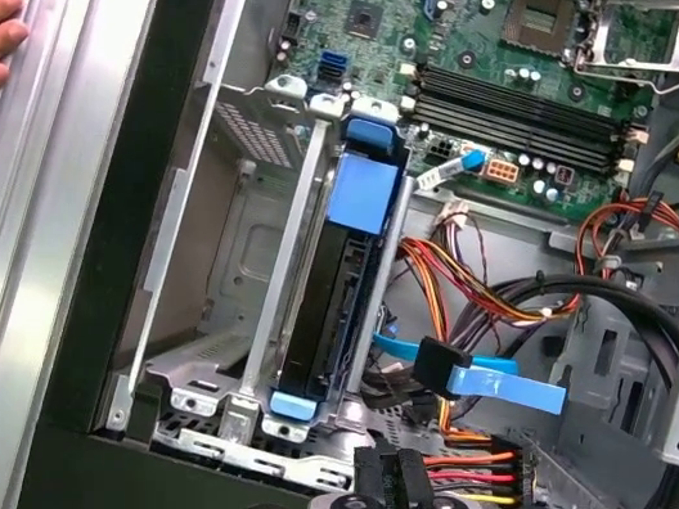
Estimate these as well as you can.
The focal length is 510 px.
more distant of the disk seen at (325, 305) / the spot at (109, 48) = spot at (109, 48)
the spot at (498, 203) z-depth (cm) = 33.5
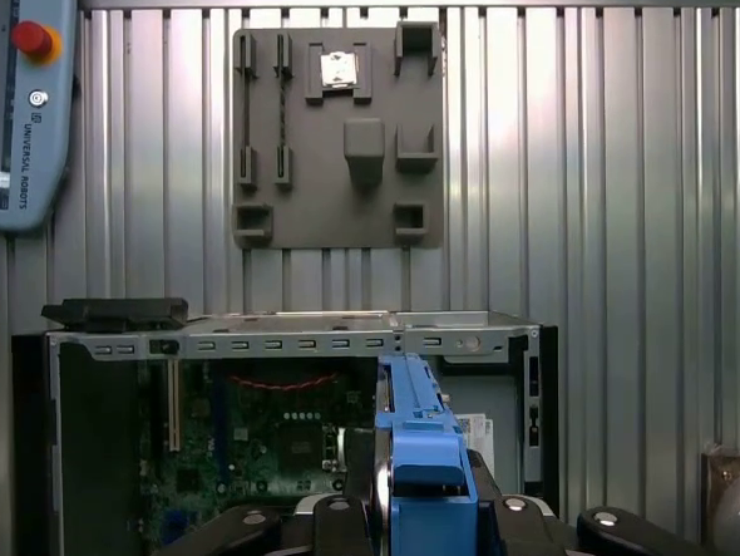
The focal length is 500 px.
more distant of the spot at (153, 354) / the spot at (409, 409) = spot at (153, 354)
the spot at (322, 407) z-depth (cm) = 47.5
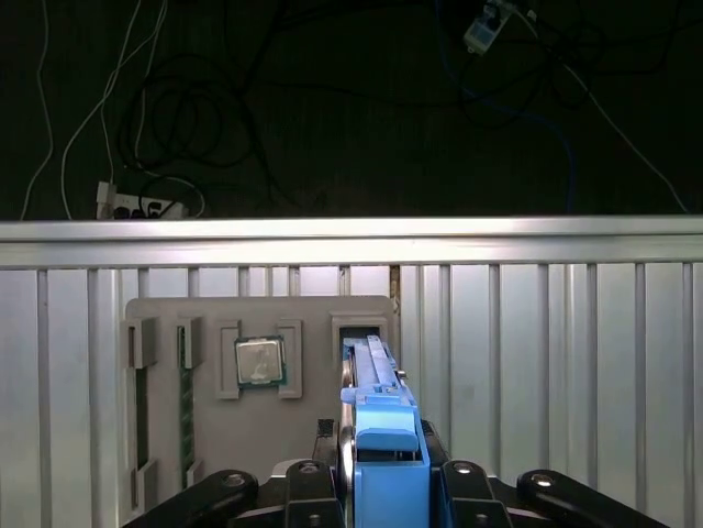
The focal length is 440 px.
more distant of the grey holder tray seen at (166, 311) / the spot at (78, 196) = spot at (78, 196)
the processor chip seen at (260, 361) z-depth (cm) = 32.2
